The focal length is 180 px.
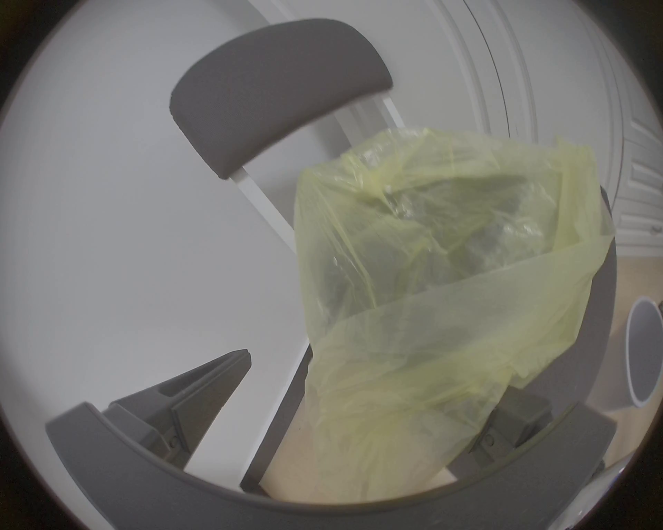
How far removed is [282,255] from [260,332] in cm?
23.1

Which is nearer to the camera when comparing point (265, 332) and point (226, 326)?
point (226, 326)

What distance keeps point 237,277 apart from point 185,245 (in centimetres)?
14.6

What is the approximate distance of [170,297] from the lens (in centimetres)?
28.1

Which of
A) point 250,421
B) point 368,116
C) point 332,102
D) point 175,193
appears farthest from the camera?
point 250,421

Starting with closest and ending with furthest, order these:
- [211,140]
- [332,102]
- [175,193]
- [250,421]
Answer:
1. [211,140]
2. [332,102]
3. [175,193]
4. [250,421]

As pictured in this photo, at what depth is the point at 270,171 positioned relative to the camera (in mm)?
454

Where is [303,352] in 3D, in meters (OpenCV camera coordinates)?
(-0.096, 0.298, 0.575)

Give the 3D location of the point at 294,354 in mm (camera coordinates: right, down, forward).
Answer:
(-122, 295, 548)

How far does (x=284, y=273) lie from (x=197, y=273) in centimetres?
24.0

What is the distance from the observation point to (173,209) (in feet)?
0.93

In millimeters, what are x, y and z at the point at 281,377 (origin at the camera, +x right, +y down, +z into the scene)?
(-159, 360, 506)

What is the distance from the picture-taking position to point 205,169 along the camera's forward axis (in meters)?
0.33

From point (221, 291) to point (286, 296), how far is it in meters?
0.20

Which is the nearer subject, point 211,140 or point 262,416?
point 211,140

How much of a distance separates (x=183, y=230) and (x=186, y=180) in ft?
0.35

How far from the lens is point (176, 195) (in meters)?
0.28

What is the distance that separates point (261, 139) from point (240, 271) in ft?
1.03

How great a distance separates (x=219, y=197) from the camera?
0.37 m

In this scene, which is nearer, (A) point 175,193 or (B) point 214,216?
(A) point 175,193

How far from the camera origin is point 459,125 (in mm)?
282

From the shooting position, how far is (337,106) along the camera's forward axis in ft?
0.75

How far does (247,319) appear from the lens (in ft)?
1.42
